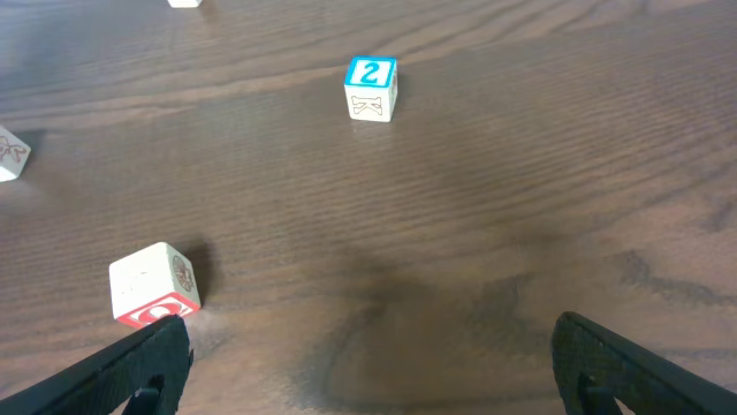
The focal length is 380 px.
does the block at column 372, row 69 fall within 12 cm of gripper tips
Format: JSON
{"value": false}
